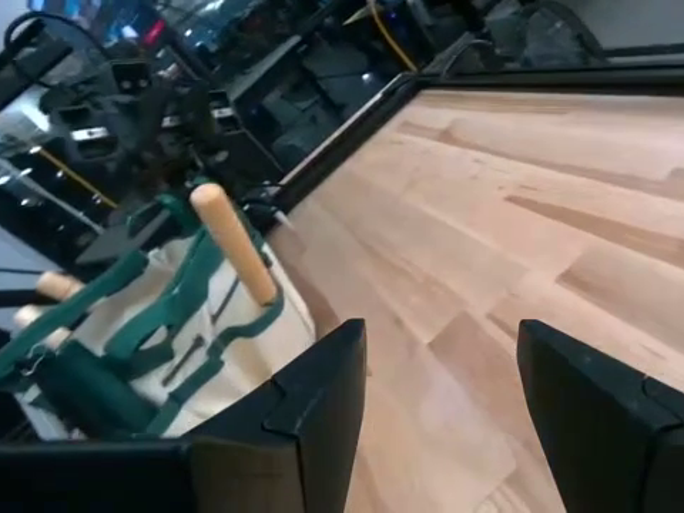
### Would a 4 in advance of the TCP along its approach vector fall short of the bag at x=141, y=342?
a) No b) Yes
b) Yes

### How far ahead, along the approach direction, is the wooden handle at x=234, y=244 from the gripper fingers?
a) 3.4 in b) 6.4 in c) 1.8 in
b) 6.4 in

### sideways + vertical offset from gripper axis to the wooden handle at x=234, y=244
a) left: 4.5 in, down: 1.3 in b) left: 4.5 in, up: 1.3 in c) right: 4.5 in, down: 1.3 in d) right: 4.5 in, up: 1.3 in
a) left: 4.5 in, down: 1.3 in

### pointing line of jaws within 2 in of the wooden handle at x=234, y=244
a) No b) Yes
a) No

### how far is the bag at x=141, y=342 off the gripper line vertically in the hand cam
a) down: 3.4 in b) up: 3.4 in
a) down: 3.4 in

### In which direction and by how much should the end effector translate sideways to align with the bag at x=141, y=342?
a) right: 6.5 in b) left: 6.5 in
b) left: 6.5 in

